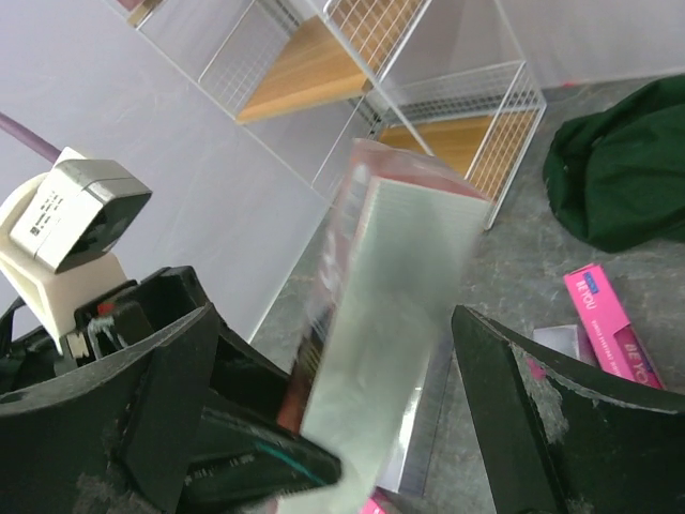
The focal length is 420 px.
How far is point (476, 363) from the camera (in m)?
0.125
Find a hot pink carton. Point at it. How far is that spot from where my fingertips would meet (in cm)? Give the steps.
Where the fingertips would meet: at (335, 316), depth ≈ 14.9 cm
Hot pink carton: at (622, 356), depth ≈ 33.1 cm
Ahead = object depth − fingertip depth = 33.1 − 14.9 = 18.2 cm
Right of the fingertips ≈ 22.7 cm
Down from the fingertips ≈ 5.7 cm
Distance = √(ahead² + right² + down²) = √(18.2² + 22.7² + 5.7²) = 29.6 cm
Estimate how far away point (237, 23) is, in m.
0.680
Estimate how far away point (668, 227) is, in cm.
36.7
